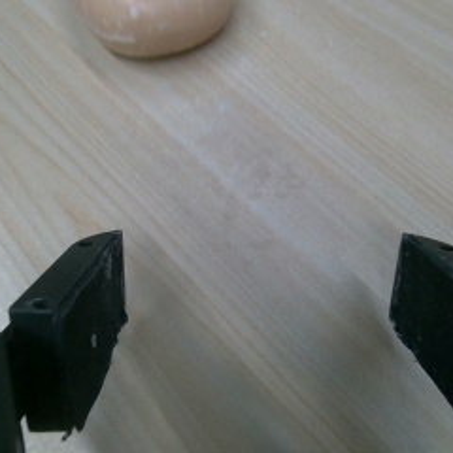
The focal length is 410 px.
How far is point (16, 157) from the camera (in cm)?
12.9
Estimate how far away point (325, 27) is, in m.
0.145
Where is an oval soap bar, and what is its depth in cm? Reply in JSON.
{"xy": [148, 29], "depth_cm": 12.8}
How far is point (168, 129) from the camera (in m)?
0.132
